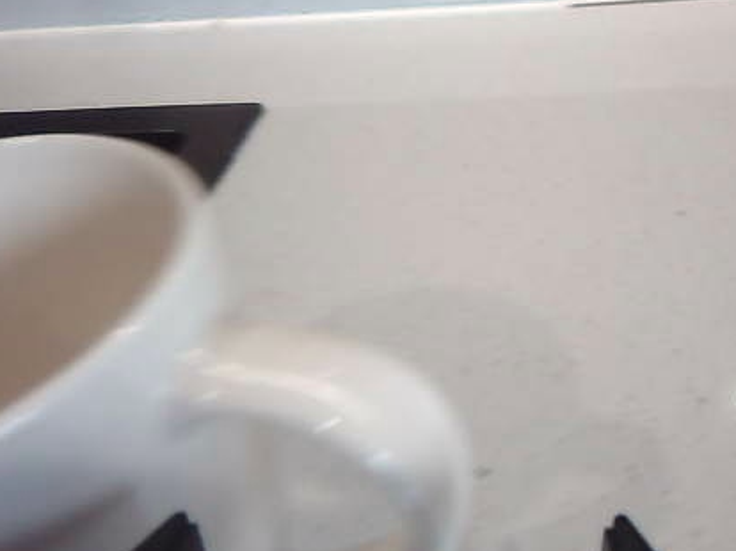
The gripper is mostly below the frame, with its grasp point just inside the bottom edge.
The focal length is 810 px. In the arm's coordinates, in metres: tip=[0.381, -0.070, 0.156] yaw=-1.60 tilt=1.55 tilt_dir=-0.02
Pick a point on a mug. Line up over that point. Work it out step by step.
Mug: at (63, 340)
Spot straight below the gripper: below the image
Offset right in the image ~ -0.078 m
Offset up in the image ~ 0.064 m
Image right, in the arm's axes = (cos(yaw), sin(yaw)) = (cos(-1.60), sin(-1.60)) = (-0.029, -1.000)
Image up, in the arm's axes = (-sin(yaw), cos(yaw)) = (1.000, -0.029)
Move = offset right * image right + offset up * image up = -0.078 * (-0.029, -1.000) + 0.064 * (1.000, -0.029) = (0.066, 0.076) m
New position = tip + move = (0.381, -0.070) + (0.066, 0.076) = (0.447, 0.006) m
Length of the move = sqrt(0.066**2 + 0.076**2) = 0.101 m
Lined up before the move (within 0.02 m)? 0.101 >= 0.02, so no
